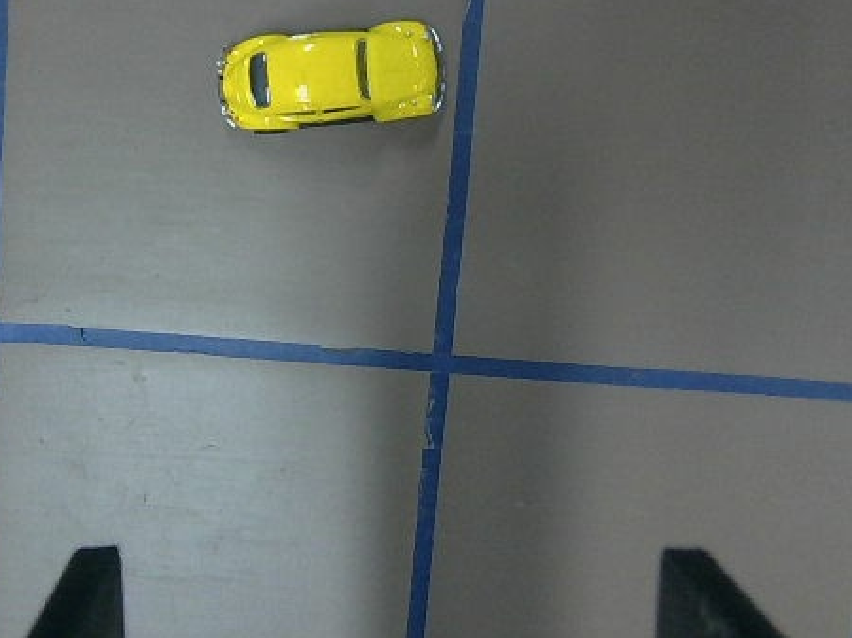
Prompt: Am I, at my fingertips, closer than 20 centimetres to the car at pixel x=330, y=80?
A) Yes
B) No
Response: B

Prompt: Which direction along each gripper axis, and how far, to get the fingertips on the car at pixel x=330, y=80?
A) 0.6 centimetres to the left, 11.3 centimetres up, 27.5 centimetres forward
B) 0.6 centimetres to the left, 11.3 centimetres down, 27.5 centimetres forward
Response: A

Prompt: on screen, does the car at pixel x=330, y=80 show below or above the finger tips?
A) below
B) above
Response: B

